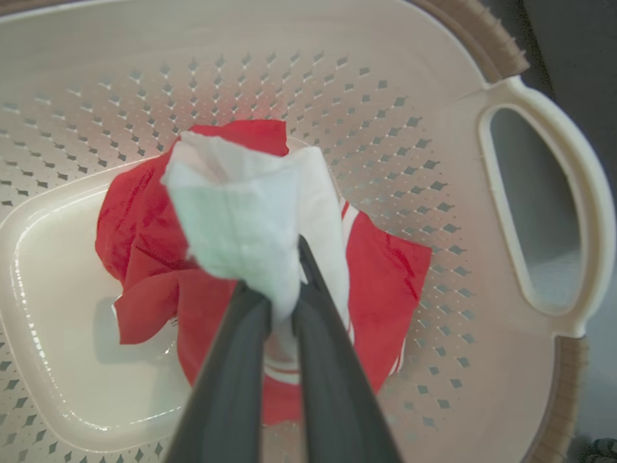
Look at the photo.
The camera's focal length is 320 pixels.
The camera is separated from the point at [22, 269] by 0.187 metres.
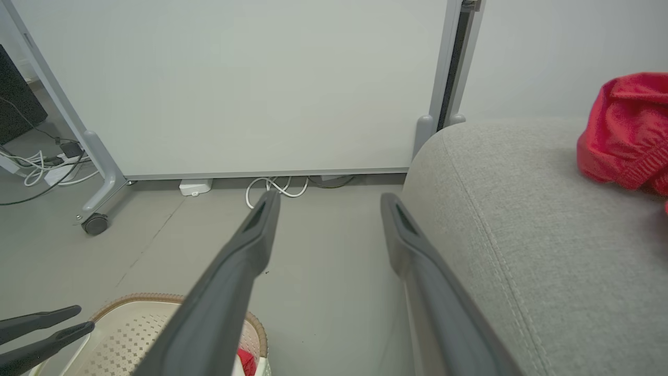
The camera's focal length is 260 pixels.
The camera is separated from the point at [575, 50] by 0.525 metres.
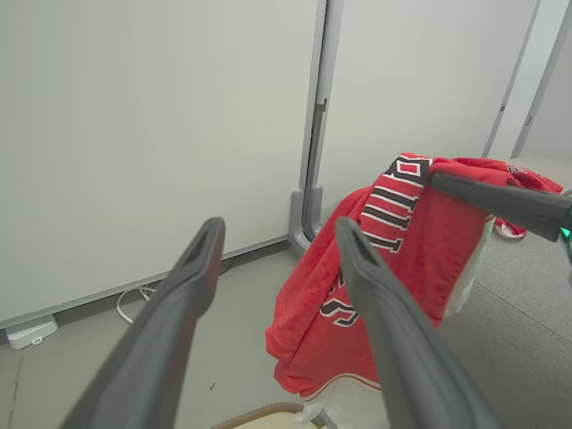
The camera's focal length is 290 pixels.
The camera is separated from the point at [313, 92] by 0.759 metres.
